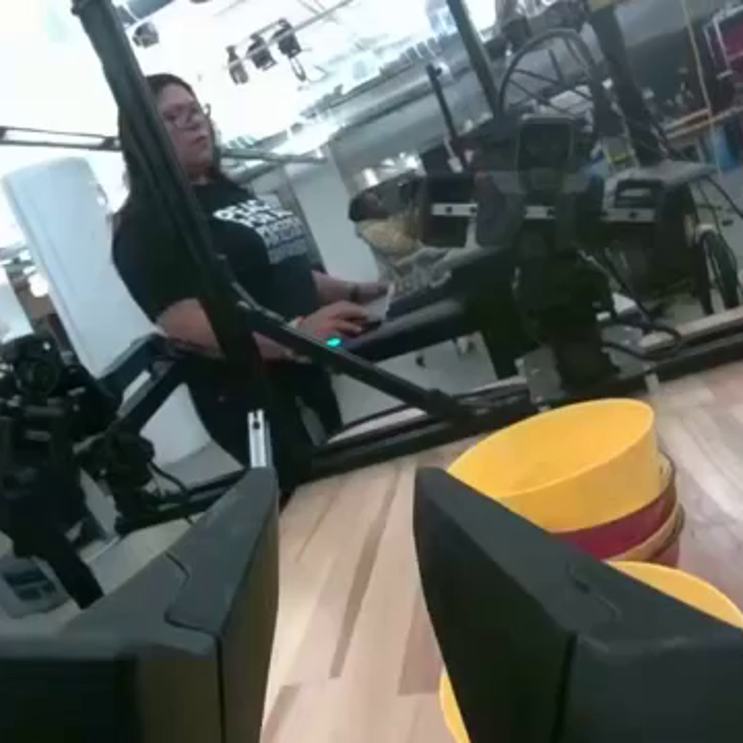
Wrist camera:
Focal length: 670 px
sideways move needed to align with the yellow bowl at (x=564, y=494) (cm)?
To line the gripper up with the yellow bowl at (x=564, y=494), it needs to move 12.4cm to the right.
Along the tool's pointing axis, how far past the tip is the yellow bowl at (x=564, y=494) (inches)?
The along-axis distance from the fingertips to the yellow bowl at (x=564, y=494) works out to 7.3in.
